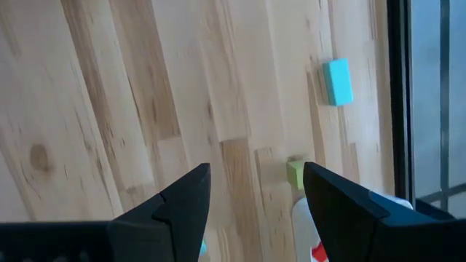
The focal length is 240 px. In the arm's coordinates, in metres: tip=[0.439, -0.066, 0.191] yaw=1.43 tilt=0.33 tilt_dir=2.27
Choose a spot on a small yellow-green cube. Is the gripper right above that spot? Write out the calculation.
Small yellow-green cube: at (295, 166)
Where the gripper would land: (210, 127)
Error right in the image ≈ 0.115 m
Error up in the image ≈ -0.055 m
Image right, in the arm's axes = (cos(yaw), sin(yaw)) = (cos(1.43), sin(1.43)) = (0.140, 0.990)
Image up, in the arm's axes = (-sin(yaw), cos(yaw)) = (-0.990, 0.140)
Move = error right × image right + error up × image up = 0.115 × (0.140, 0.990) + (-0.055) × (-0.990, 0.140) = (0.071, 0.106) m
Goal = tip + move = (0.439, -0.066) + (0.071, 0.106) = (0.510, 0.040) m
Distance to move = √(0.071² + 0.106²) = 0.128 m
Lined up (within 0.02 m)? 0.128 ≥ 0.02, so no
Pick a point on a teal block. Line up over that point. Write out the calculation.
Teal block: at (337, 76)
Where the gripper would land: (210, 127)
Error right in the image ≈ 0.173 m
Error up in the image ≈ 0.069 m
Image right, in the arm's axes = (cos(yaw), sin(yaw)) = (cos(1.43), sin(1.43)) = (0.140, 0.990)
Image up, in the arm's axes = (-sin(yaw), cos(yaw)) = (-0.990, 0.140)
Move = error right × image right + error up × image up = 0.173 × (0.140, 0.990) + 0.069 × (-0.990, 0.140) = (-0.044, 0.181) m
Goal = tip + move = (0.439, -0.066) + (-0.044, 0.181) = (0.395, 0.115) m
Distance to move = √((-0.044)² + 0.181²) = 0.186 m
Lined up before the move (within 0.02 m)? 0.186 ≥ 0.02, so no
